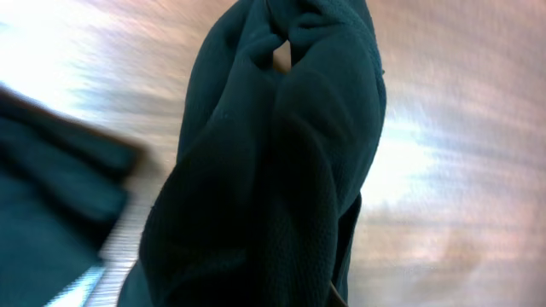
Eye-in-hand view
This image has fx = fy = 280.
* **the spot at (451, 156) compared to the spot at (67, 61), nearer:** The spot at (67, 61).
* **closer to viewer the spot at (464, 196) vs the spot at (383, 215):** The spot at (383, 215).
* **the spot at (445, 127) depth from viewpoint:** 34 cm.
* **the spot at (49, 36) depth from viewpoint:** 18 cm.
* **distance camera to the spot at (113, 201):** 21 cm.
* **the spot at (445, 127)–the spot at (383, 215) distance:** 14 cm.
